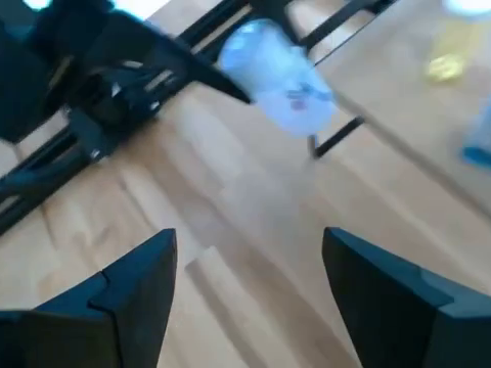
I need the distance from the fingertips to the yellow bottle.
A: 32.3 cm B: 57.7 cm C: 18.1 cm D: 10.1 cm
C

